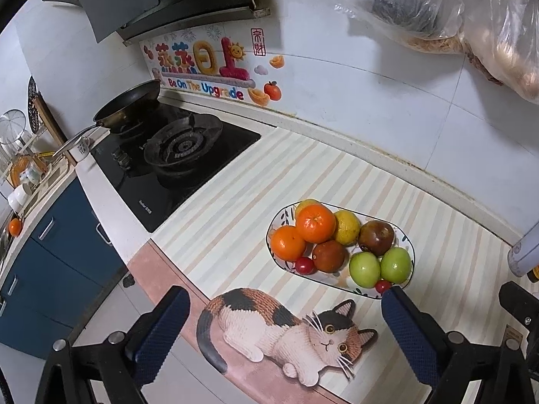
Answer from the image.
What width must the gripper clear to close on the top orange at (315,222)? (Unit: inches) 2.5 in
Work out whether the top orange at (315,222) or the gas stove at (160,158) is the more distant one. the gas stove
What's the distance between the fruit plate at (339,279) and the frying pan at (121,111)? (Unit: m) 0.847 m
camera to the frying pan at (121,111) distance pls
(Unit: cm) 61.4 cm
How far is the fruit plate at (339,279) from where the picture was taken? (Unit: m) 0.392 m
